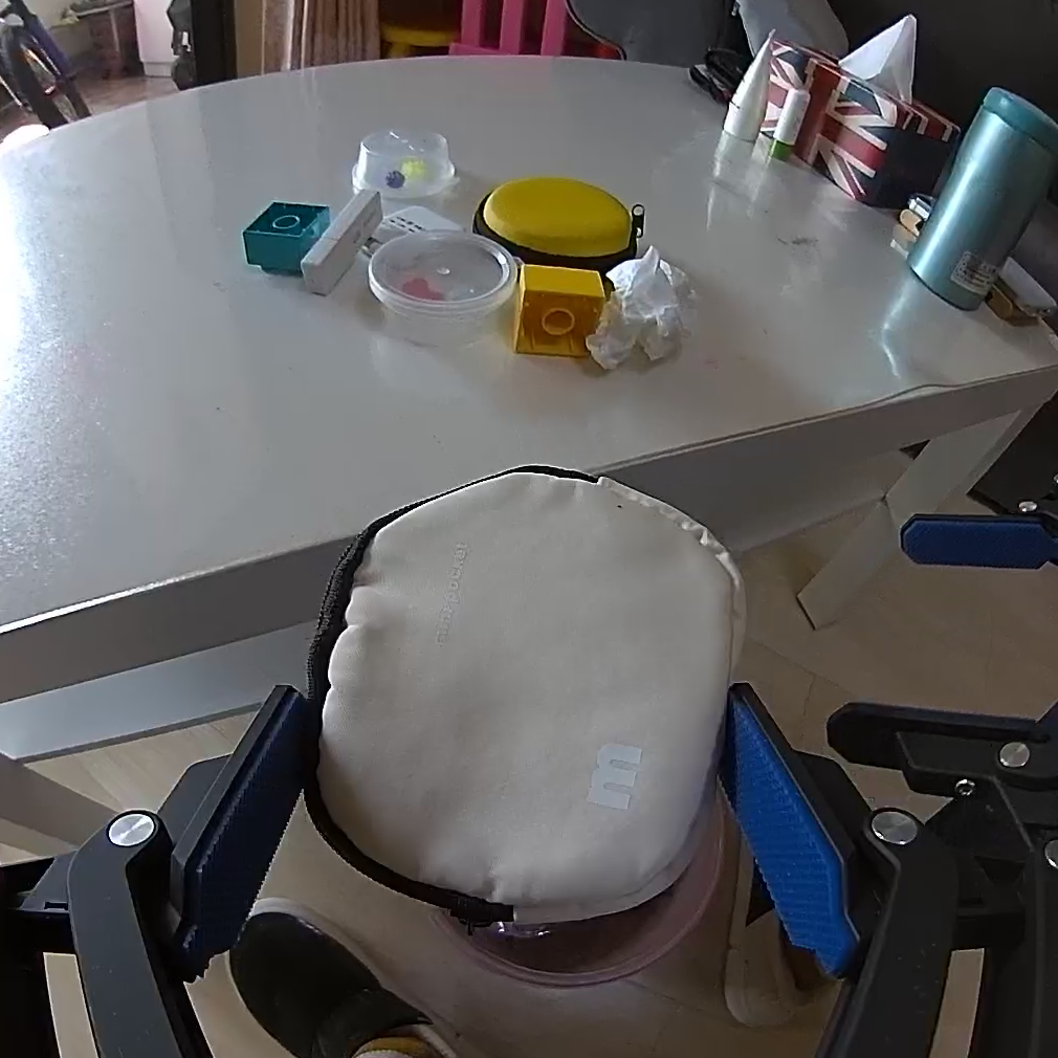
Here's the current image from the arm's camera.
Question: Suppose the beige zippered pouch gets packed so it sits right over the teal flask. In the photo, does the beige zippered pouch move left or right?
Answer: Right.

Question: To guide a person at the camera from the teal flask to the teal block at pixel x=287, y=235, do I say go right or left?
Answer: Left.

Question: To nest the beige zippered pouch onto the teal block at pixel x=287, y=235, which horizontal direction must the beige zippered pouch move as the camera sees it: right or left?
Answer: Left.

